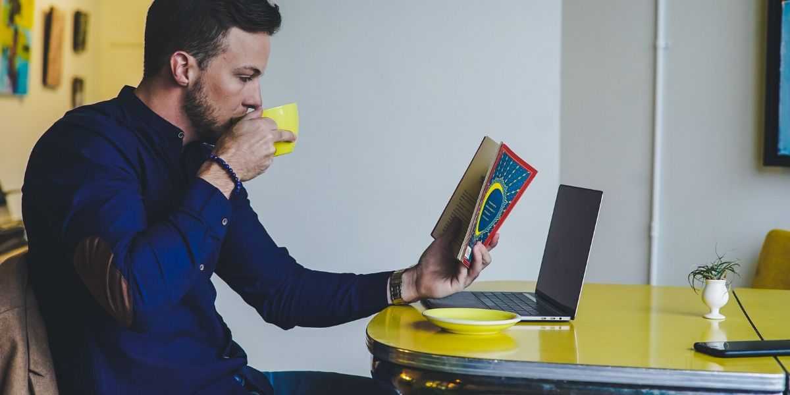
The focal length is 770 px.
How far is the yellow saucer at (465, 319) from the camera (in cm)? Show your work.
Opposite edges: (423, 316), (520, 316)
Real size: about 16.2 cm
Size in the image = 520 - 423 = 97 px
Depth = focal length * real size / size in the image = 770 * 16.2 / 97 = 128.6 cm
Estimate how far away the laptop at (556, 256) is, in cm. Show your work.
Opposite edges: (421, 301), (578, 301)
Real size: about 30.4 cm
Size in the image = 578 - 421 = 157 px
Depth = focal length * real size / size in the image = 770 * 30.4 / 157 = 149.1 cm
